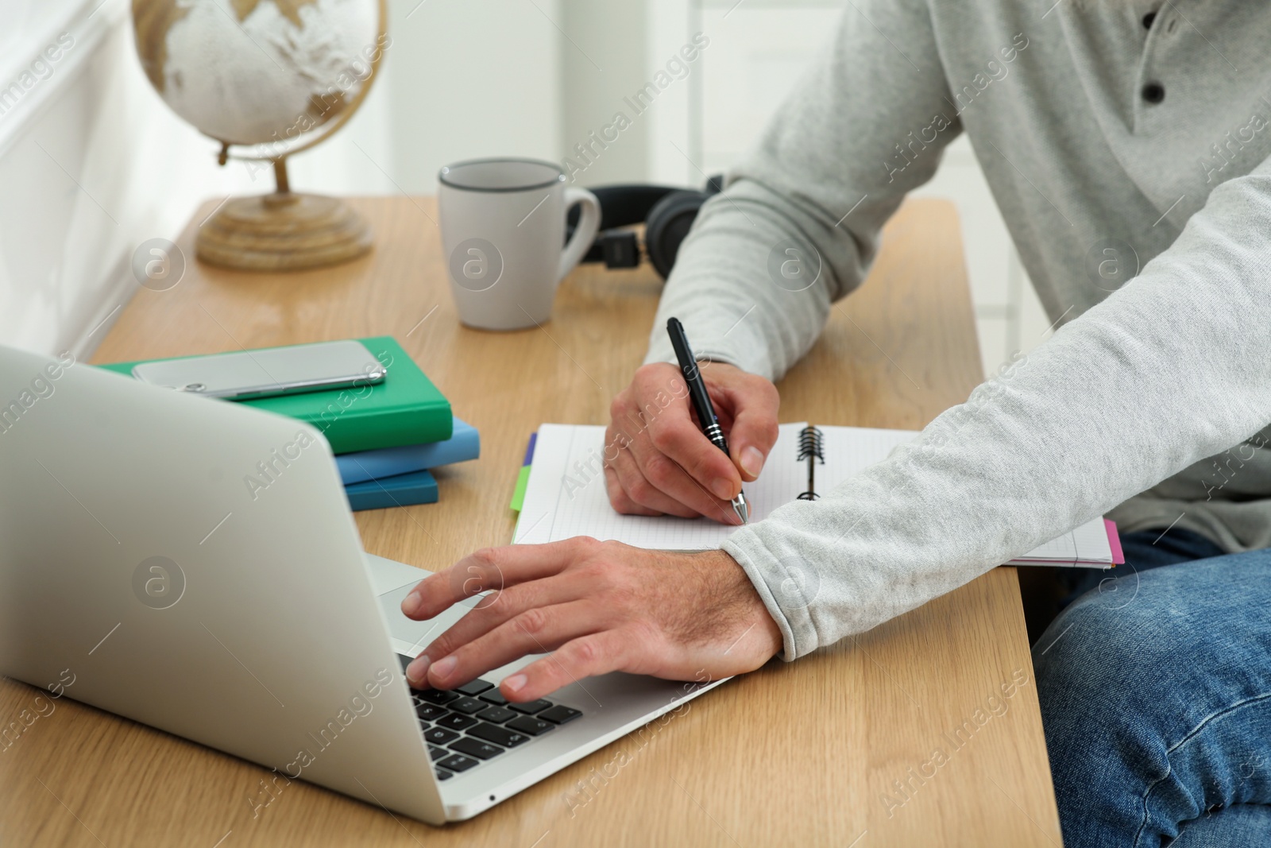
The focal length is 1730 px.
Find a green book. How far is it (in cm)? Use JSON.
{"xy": [362, 407], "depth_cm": 93.9}
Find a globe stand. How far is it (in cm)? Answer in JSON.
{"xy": [283, 230], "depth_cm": 128.0}
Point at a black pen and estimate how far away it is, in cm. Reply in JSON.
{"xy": [702, 402], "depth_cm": 95.0}
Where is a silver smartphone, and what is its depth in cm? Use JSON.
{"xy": [267, 370], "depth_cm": 97.8}
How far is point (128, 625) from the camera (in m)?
0.73
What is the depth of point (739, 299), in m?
1.10
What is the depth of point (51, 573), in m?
0.75
